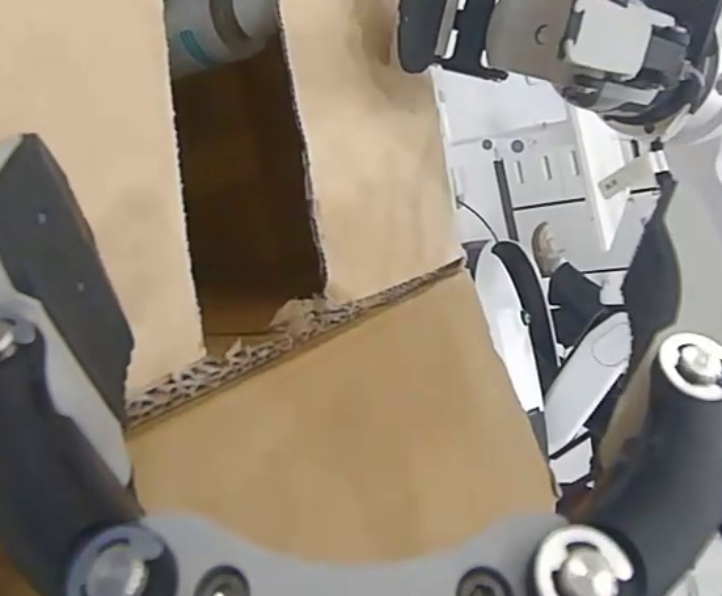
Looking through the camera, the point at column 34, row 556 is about 7.1cm away.
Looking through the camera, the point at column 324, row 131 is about 22.6cm away.
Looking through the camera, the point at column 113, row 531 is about 6.9cm away.
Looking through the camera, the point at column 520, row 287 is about 214.4cm away.
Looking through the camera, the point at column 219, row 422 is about 15.9cm away.
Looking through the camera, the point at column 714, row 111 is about 29.7cm away.
